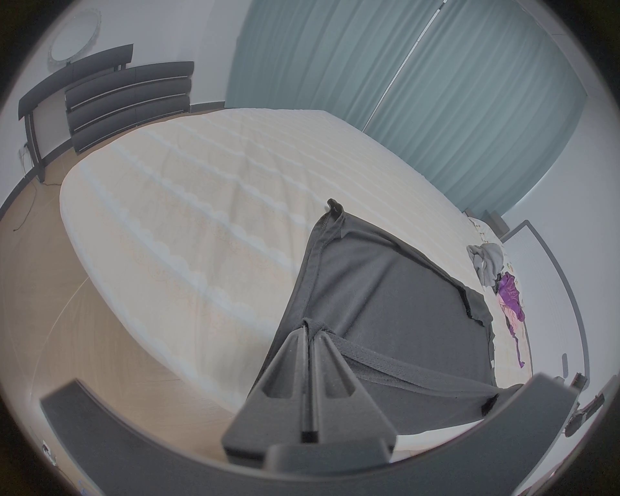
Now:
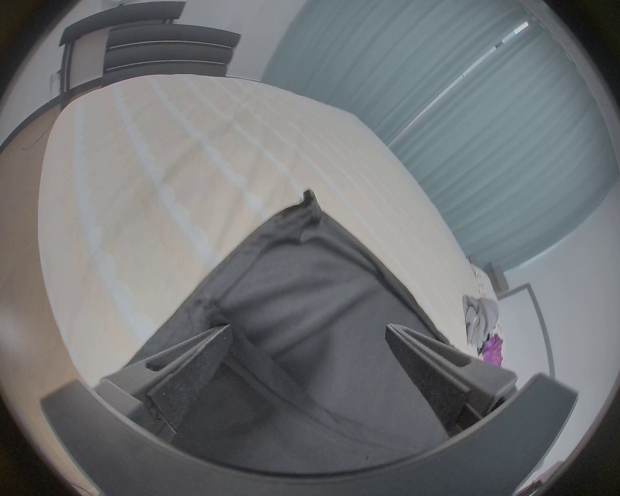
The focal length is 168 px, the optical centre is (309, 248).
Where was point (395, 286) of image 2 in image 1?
[410, 252]
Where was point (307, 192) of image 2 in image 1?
[330, 200]
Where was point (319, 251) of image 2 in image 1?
[353, 241]
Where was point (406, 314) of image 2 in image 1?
[424, 270]
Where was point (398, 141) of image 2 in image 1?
[371, 123]
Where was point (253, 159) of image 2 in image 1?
[281, 186]
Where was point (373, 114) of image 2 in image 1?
[341, 104]
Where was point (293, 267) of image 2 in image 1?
[343, 257]
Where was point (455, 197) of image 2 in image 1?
[437, 159]
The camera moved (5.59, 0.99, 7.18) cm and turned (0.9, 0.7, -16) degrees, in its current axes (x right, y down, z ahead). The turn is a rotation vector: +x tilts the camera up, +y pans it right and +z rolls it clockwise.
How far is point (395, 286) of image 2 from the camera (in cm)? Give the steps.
Match in image 1: (410, 252)
Lens distortion: too large to triangulate
Estimated depth ≈ 22.8 cm
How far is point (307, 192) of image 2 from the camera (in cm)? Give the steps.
Match in image 1: (330, 200)
Lens distortion: small
Without the rotation = (330, 200) rotated by (-0.9, -0.7, 16) degrees = (340, 210)
Parallax in x = 340 - 307 = 33 px
Pixels from centre = 340 - 309 = 31 px
Depth = (focal length · move right - pixels from centre · move ahead) / parallax = (168 · 5.59 - 31 · 7.18) / 33 = (939.12 - 222.58) / 33 = 716.54 / 33 = 21.7 cm
